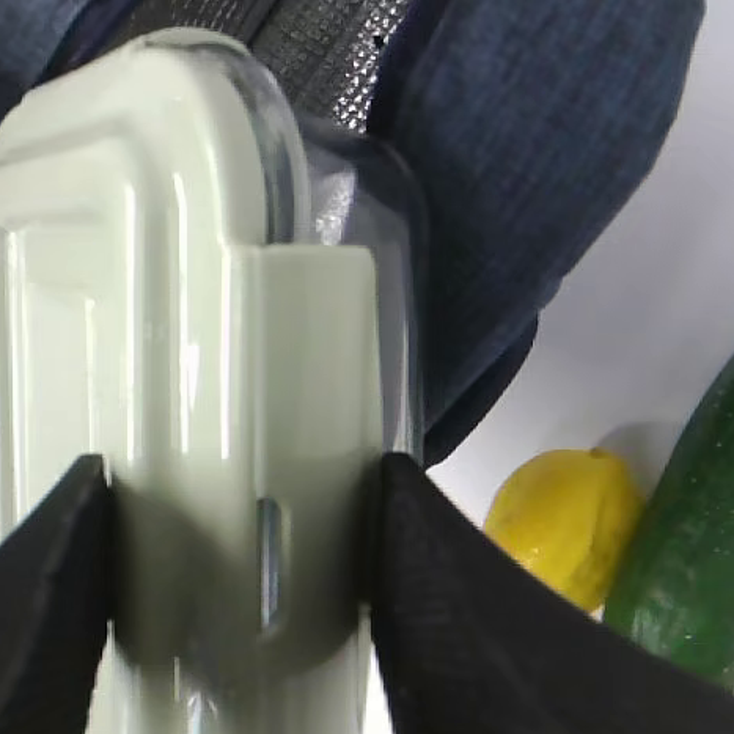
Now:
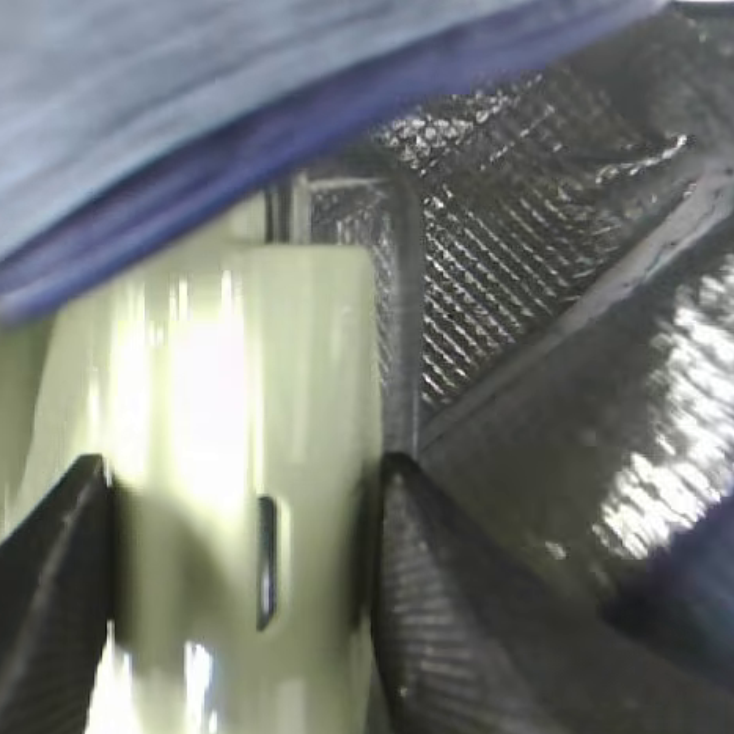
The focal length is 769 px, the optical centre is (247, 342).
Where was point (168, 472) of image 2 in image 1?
moved
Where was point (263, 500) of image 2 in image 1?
moved
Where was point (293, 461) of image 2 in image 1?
moved
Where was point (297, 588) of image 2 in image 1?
moved
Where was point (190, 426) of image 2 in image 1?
moved
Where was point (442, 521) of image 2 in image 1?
on the gripper
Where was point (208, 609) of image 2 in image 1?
moved
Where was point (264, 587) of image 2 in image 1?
moved
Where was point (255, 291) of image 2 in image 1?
moved
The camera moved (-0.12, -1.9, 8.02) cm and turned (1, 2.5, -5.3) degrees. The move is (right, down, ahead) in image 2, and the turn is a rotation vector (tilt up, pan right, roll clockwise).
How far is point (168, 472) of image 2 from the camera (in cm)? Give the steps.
In image 1: it moved, so can't triangulate
Estimated depth ≈ 9.2 cm
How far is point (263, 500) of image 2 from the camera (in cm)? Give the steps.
In image 1: it moved, so can't triangulate
Estimated depth ≈ 8.8 cm
